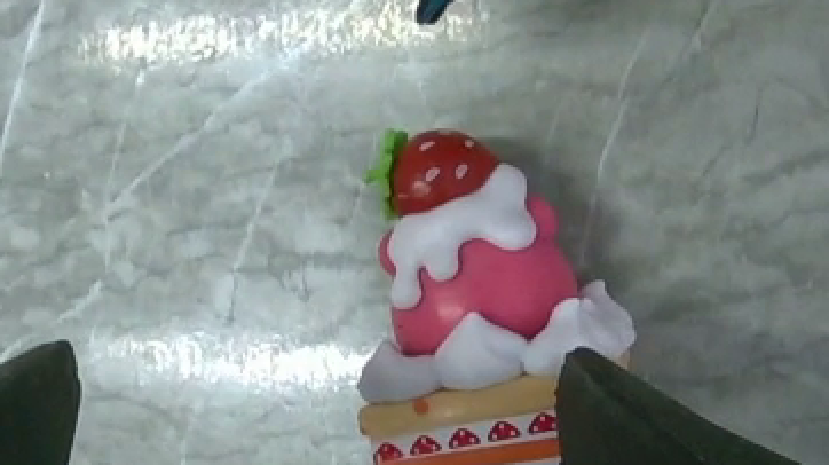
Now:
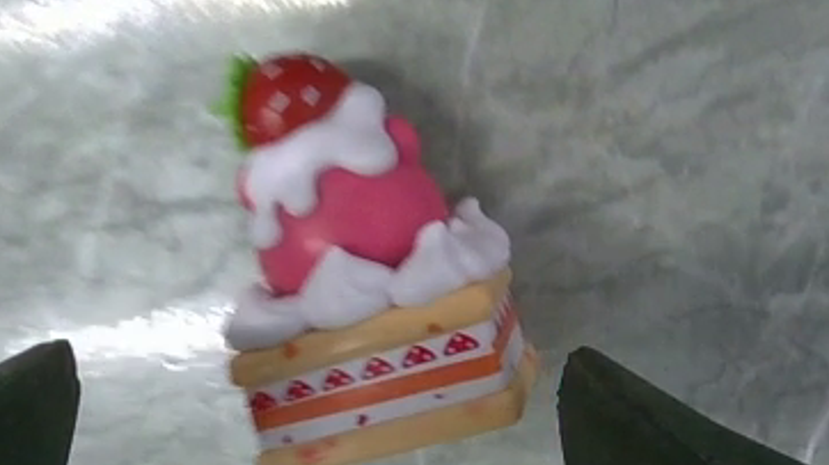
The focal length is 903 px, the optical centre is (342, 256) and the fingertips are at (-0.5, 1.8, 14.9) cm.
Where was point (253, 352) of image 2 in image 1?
[383, 405]
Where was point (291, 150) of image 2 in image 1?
[439, 220]
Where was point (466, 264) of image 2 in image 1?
[599, 341]
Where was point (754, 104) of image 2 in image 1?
out of view
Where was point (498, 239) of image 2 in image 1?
[624, 322]
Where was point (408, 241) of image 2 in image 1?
[545, 315]
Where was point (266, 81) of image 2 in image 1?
[421, 154]
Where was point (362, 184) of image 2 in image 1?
[503, 257]
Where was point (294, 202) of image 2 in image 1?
[437, 268]
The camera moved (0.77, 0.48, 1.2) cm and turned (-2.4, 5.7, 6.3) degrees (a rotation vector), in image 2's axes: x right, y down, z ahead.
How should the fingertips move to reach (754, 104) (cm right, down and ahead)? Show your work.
Same point in image 1: out of view, so can't triangulate
Depth ≈ 16.2 cm
Right of the camera = (x - centre x) · depth / focal length = (754 - 342) · 16.2 / 903 = 7.4 cm
Down from the camera = (y - centre y) · depth / focal length = (104 - 256) · 16.2 / 903 = -2.7 cm
From the fingertips = (right, down, depth) - fingertips = (7.4, -2.7, 16.2) - (-0.5, 1.8, 14.9) = (7.9, -4.5, 1.3) cm
If I closed now, would that point be between the fingertips? no
